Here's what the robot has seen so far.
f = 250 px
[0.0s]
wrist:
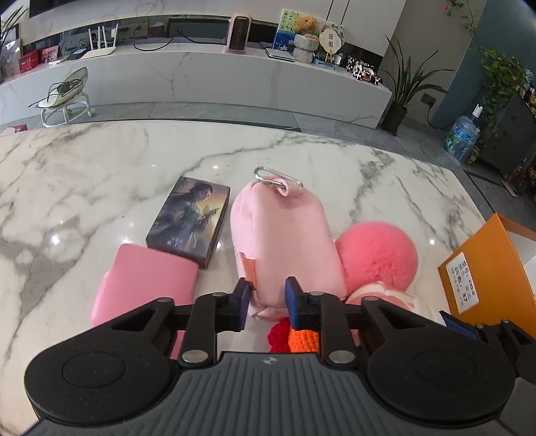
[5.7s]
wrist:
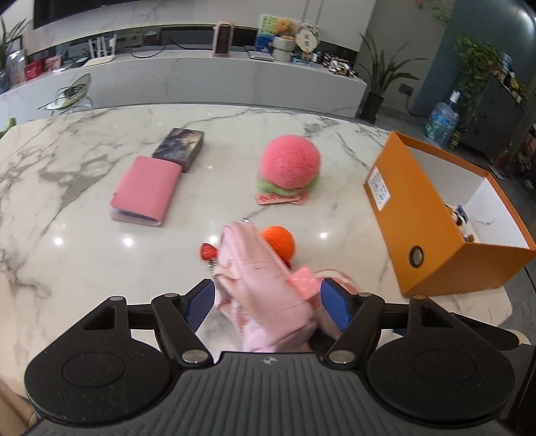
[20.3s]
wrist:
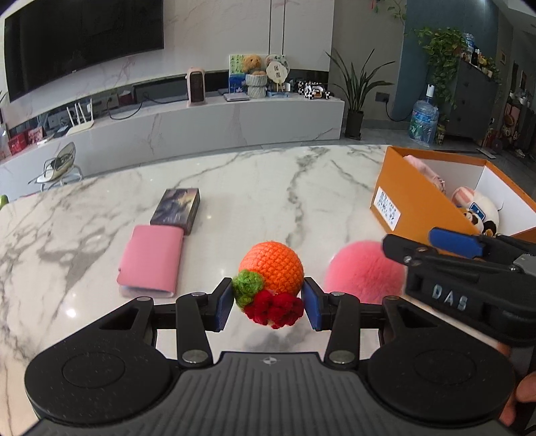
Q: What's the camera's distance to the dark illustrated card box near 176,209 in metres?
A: 0.346m.
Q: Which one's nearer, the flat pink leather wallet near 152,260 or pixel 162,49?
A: The flat pink leather wallet near 152,260.
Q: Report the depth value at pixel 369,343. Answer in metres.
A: 0.223m.
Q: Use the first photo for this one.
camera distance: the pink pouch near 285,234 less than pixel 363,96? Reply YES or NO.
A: YES.
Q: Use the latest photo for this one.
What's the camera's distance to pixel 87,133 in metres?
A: 1.135m.
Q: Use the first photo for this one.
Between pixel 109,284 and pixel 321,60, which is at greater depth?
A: Pixel 321,60.
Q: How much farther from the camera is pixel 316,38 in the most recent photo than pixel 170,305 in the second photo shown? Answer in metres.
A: 1.350m.
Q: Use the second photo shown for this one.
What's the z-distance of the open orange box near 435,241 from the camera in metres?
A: 0.234m.
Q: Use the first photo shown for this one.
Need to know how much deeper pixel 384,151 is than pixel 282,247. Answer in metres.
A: 0.267m.
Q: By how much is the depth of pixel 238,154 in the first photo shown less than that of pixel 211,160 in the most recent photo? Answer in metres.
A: 0.186m.
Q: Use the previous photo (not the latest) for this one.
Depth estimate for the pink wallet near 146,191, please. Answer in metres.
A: 0.286m.
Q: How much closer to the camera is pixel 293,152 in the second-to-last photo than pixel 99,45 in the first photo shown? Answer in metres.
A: 0.601m.
